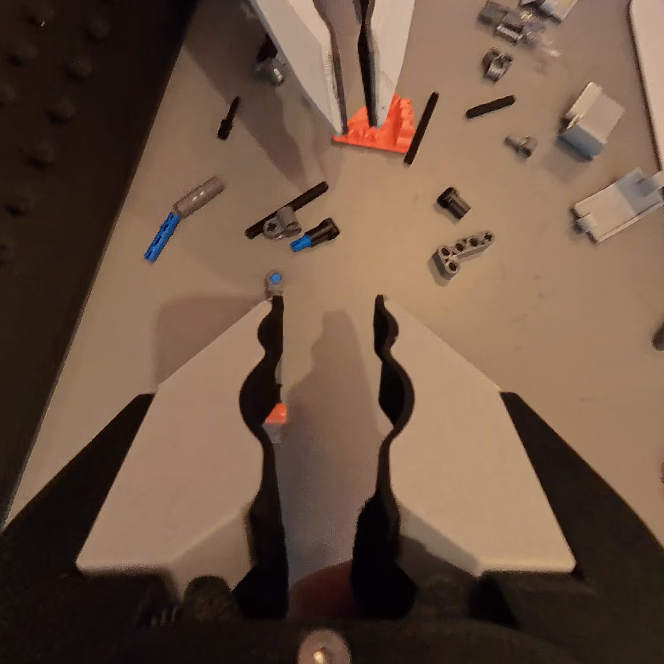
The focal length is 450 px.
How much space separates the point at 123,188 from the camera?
0.660ft

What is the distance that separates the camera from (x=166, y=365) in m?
0.189

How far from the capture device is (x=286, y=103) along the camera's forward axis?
0.233m

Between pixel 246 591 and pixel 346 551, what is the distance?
4.1cm

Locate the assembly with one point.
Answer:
(275, 413)

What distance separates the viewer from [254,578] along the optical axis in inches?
6.80

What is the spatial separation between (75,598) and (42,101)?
0.666 ft

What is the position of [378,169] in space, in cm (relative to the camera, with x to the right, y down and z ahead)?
(2.4, -8.2, 23.3)

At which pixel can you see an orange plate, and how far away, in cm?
[374,141], 23.1 cm

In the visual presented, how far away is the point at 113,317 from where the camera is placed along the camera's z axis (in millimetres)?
190

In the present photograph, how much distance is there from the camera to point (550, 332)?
225 mm

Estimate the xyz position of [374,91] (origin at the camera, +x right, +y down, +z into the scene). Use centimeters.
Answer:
(1.4, -7.7, 14.9)

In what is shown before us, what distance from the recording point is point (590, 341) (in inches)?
8.93

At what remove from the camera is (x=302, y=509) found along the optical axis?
183mm
